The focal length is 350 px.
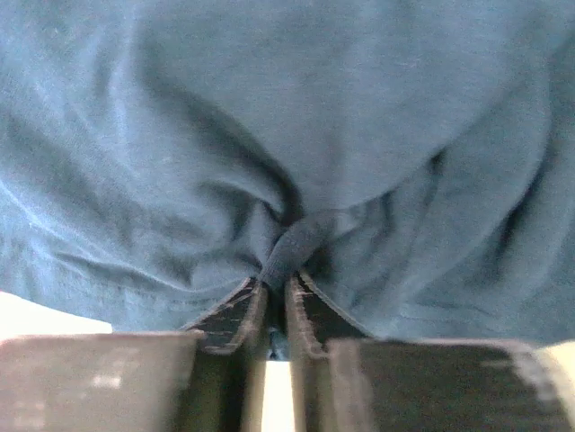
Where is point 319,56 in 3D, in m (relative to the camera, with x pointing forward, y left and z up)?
(0.113, -0.010, 0.052)

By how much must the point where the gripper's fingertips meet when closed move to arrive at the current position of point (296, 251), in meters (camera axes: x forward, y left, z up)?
(-0.022, -0.007, 0.008)

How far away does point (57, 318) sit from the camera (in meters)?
0.175

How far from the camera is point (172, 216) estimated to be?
0.448ft

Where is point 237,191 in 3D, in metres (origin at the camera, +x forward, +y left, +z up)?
(0.129, 0.018, 0.010)

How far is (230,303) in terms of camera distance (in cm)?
9.6

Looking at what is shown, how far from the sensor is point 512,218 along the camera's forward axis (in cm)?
12.9

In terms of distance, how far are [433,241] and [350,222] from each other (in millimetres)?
31

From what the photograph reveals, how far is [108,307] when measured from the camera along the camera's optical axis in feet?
0.513

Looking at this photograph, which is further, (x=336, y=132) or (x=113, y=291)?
(x=113, y=291)

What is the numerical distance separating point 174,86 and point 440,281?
0.122 m

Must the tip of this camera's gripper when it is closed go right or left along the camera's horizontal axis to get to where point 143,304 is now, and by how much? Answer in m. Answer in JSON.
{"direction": "left", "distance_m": 0.059}

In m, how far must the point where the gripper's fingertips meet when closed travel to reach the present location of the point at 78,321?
0.104

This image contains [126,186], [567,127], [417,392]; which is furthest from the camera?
[126,186]

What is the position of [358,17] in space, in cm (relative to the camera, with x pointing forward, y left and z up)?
(10.8, -2.2, 6.2)

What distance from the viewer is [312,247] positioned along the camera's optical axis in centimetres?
12.9

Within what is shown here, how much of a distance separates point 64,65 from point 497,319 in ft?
0.626

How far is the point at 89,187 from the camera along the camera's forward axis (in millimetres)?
139

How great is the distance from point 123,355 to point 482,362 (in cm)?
3.4

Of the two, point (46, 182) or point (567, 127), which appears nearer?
point (567, 127)

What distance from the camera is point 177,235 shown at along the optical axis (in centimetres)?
13.8

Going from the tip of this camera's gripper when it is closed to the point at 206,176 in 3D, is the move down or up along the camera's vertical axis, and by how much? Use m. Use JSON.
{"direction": "up", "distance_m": 0.035}

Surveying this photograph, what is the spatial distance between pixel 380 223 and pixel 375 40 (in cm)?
6.1

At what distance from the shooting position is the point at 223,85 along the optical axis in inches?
4.70

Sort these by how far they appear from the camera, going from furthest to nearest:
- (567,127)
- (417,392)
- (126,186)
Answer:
(126,186)
(567,127)
(417,392)

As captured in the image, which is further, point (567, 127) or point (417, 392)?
point (567, 127)

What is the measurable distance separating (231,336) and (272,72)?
0.276 feet
